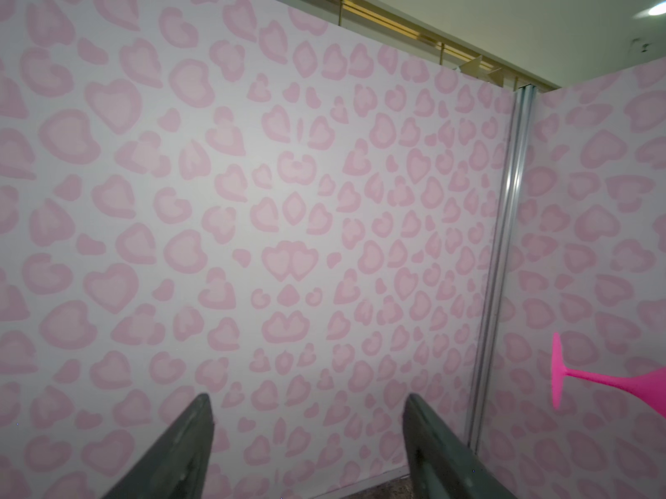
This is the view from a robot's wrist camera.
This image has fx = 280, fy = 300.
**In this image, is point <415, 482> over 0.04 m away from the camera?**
Yes.

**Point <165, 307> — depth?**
Approximately 45.4 cm.

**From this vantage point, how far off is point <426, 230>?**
Approximately 71.9 cm.

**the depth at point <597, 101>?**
Approximately 68.1 cm.

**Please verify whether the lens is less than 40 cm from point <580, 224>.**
No.

